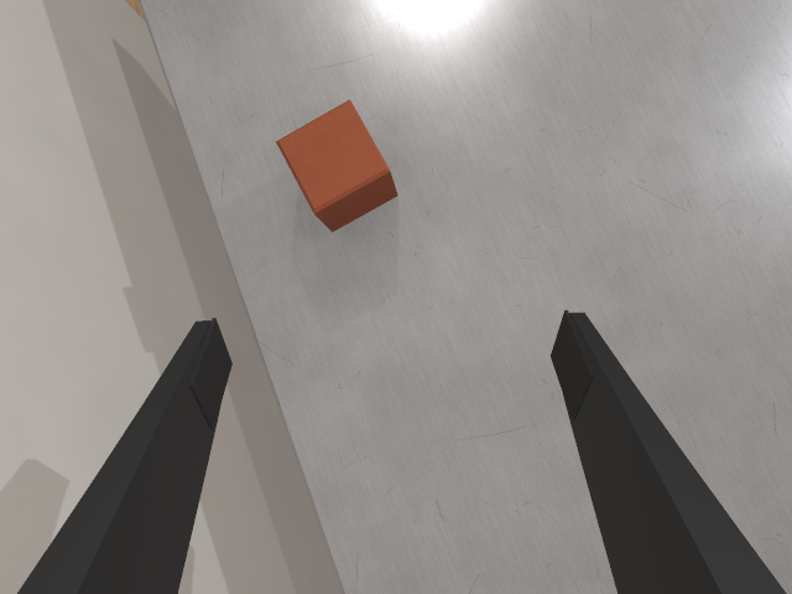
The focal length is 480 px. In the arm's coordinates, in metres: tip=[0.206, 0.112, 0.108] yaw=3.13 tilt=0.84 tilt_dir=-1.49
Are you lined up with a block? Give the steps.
Block: pixel (338, 166)
Going straight down, the gripper lands at: (412, 339)
Gap right in the picture ~ -0.023 m
Gap up in the picture ~ 0.063 m
Picture right, in the arm's axes = (cos(yaw), sin(yaw)) = (cos(3.13), sin(3.13)) = (-1.000, 0.012)
Picture up, in the arm's axes = (-sin(yaw), cos(yaw)) = (-0.012, -1.000)
Move = gap right * picture right + gap up * picture up = -0.023 * (-1.000, 0.012) + 0.063 * (-0.012, -1.000) = (0.022, -0.063) m
Target = tip + move = (0.206, 0.112) + (0.022, -0.063) = (0.228, 0.049) m
Distance to move = sqrt(0.022**2 + (-0.063)**2) = 0.067 m
Lined up (within 0.02 m)? 0.067 >= 0.02, so no
